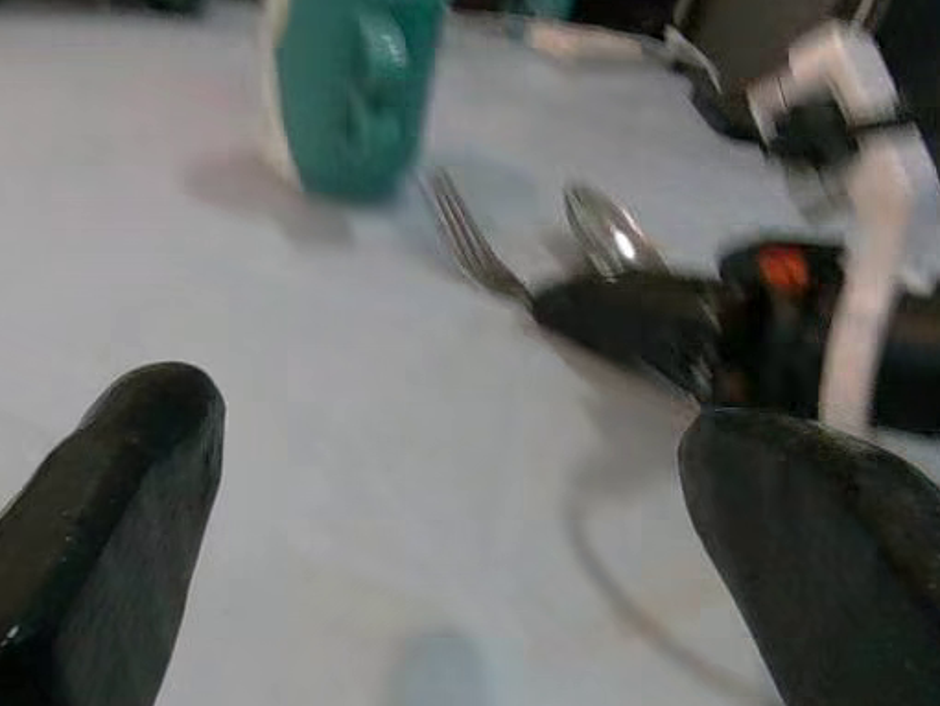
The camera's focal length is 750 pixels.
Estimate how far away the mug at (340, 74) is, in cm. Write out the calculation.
True span ~ 7.0 cm
Opposite edges: (271, 61), (428, 92)
Span in pixels = sqrt((428 - 271)**2 + (92 - 61)**2) = 160 px
Distance from the camera = focal length * true span / span in pixels = 750 * 7.0 / 160 = 32.8 cm
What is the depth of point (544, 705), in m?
0.16
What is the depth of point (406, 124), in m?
0.33
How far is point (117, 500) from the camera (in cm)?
6.5
